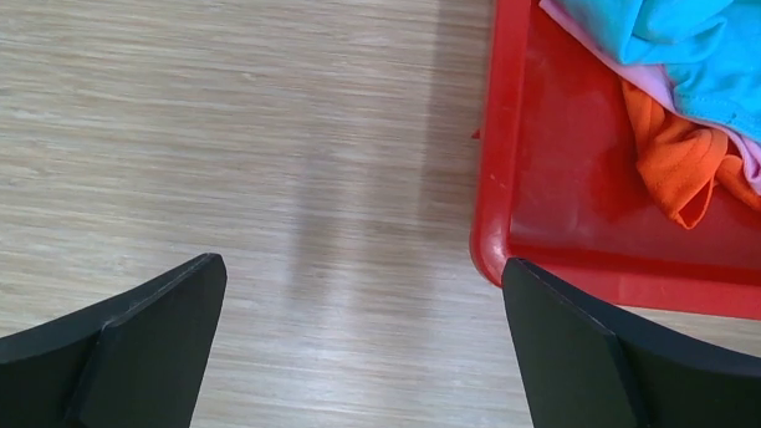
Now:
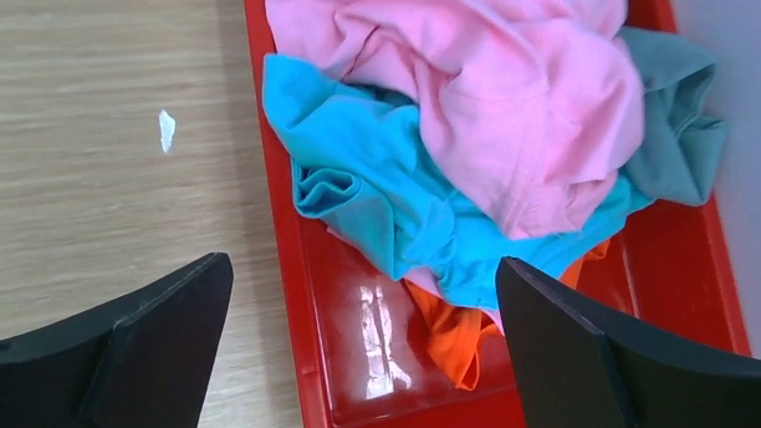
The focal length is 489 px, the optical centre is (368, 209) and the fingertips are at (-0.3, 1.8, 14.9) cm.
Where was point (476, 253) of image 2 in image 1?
[742, 62]
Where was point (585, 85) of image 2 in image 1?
out of view
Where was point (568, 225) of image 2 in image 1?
out of view
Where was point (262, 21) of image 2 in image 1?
out of view
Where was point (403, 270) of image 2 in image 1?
[638, 52]
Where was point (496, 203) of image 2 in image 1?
out of view
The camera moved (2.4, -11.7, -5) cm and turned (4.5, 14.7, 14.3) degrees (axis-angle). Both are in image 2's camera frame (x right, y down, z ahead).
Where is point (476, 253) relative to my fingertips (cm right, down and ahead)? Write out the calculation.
In image 1: (742, 62)
Lens distortion: small
Without the rotation = (742, 62) rotated by (-4.5, -14.7, -14.3) degrees = (534, 59)
Disparity in y = 59 − 253 = -194 px
Pixels from centre = 59 − 209 = -150 px
Depth = (focal length × move down − pixels from centre × move ahead) / disparity = (489 × (-11.7) − (-150) × (-5)) / (-194) = (-5721.3 − 750) / (-194) = -6471.3 / (-194) = 33.4 cm
Right of the camera = (x − centre x) × depth / focal length = (476 − 368) × 33.4 / 489 = 7.4 cm
Down from the camera = (y − centre y) × depth / focal length = (253 − 209) × 33.4 / 489 = 3.0 cm
Offset = (right, down, depth) − fingertips = (7.4, 3.0, 33.4) − (-0.3, 1.8, 14.9) = (7.7, 1.2, 18.5) cm
Between the fingers? no
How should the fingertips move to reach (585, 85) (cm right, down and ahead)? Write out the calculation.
In image 1: out of view, so can't triangulate
Depth ≈ 25.4 cm
Right of the camera = (x − centre x) × depth / focal length = (585 − 368) × 25.4 / 489 = 11.3 cm
Down from the camera = (y − centre y) × depth / focal length = (85 − 209) × 25.4 / 489 = -6.4 cm
Offset = (right, down, depth) − fingertips = (11.3, -6.4, 25.4) − (-0.3, 1.8, 14.9) = (11.6, -8.2, 10.5) cm
Between the fingers? no
